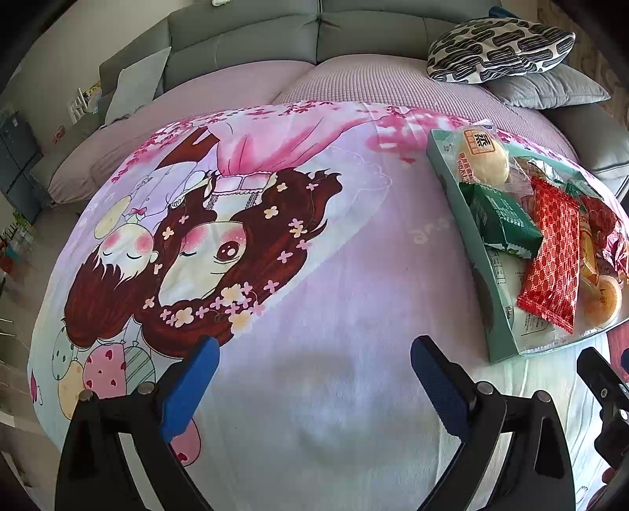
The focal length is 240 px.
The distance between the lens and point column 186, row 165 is 237 mm.
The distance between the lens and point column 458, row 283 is 143 mm.
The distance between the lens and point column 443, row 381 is 74 mm.
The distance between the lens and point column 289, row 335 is 141 mm.
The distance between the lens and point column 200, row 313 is 155 mm.
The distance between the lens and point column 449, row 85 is 320 mm.
